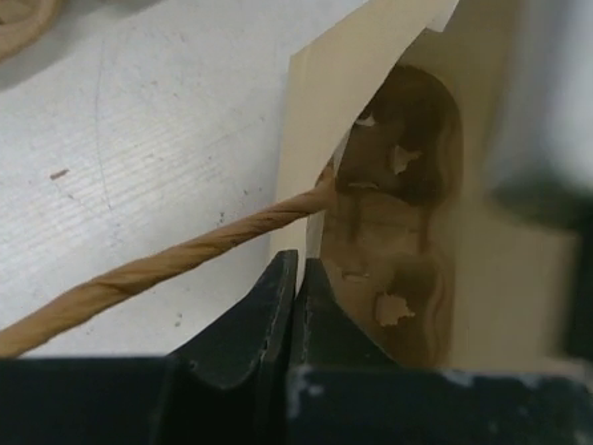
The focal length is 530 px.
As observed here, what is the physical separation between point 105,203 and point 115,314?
0.077 m

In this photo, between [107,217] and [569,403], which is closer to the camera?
[569,403]

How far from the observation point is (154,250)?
37.6 centimetres

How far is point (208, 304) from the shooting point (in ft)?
1.269

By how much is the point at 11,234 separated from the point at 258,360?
1.086ft

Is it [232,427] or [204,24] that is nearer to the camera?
[232,427]

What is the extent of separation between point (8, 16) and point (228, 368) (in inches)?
13.75

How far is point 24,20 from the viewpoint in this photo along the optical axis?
0.306 meters

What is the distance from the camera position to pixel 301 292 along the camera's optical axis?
11.4 cm

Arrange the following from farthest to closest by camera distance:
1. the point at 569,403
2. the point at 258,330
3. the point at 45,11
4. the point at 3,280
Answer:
the point at 3,280
the point at 45,11
the point at 258,330
the point at 569,403

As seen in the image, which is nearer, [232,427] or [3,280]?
[232,427]

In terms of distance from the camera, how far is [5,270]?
1.158ft

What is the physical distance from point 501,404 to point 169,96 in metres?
0.371

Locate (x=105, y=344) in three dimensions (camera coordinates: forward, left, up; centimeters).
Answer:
(37.0, 13.2, -8.5)

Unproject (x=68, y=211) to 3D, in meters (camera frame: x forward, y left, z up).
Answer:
(0.361, 0.155, 0.007)

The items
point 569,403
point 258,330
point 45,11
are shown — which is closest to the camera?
point 569,403

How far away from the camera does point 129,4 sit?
36.5cm

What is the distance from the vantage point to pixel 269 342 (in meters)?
0.086

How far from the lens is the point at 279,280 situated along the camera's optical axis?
119 mm

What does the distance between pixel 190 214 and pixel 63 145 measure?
0.097 metres

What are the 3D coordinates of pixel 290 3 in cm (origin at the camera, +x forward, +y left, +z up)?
(39.3, 0.4, 16.7)

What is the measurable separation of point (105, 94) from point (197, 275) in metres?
0.142

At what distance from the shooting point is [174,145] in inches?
14.82
